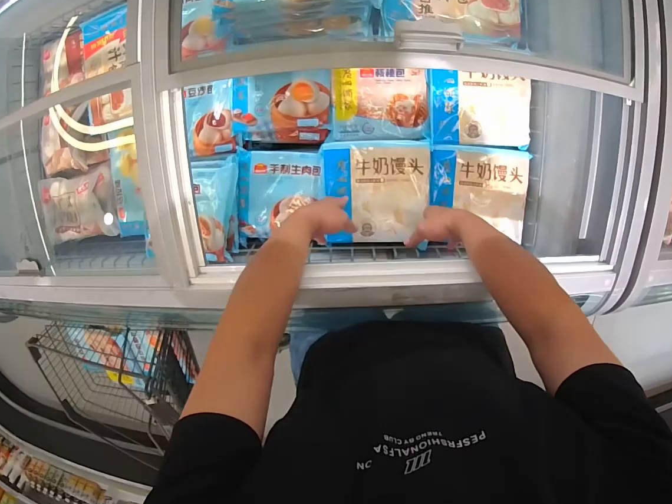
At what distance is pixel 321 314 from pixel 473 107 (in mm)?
507

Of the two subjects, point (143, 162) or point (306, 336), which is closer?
point (143, 162)

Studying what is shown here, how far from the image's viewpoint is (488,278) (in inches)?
17.54

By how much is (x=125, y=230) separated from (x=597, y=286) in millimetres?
1089

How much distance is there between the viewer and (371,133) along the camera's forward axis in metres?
0.726

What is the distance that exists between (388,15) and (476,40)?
0.181 m

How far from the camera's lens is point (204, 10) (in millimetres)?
627

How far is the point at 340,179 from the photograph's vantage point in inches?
28.62

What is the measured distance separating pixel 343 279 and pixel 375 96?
1.335 feet

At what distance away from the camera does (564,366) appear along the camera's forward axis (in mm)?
275

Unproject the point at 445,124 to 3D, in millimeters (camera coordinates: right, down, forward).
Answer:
(214, -256, 669)

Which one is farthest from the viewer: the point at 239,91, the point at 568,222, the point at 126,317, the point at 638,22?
the point at 126,317

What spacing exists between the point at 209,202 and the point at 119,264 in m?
0.308

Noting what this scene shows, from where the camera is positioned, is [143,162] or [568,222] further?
[568,222]

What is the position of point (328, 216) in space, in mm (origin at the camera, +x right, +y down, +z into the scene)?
(-12, -54, 547)

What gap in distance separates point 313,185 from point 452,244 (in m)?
0.315

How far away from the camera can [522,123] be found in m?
0.643

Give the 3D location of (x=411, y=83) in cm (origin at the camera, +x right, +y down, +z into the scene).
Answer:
(14.8, -34.9, 67.9)

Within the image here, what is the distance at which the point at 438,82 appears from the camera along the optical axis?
0.637 metres

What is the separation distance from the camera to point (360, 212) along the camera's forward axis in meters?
0.736

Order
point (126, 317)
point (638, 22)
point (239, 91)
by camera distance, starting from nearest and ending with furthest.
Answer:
point (638, 22), point (239, 91), point (126, 317)

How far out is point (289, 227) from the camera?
503mm
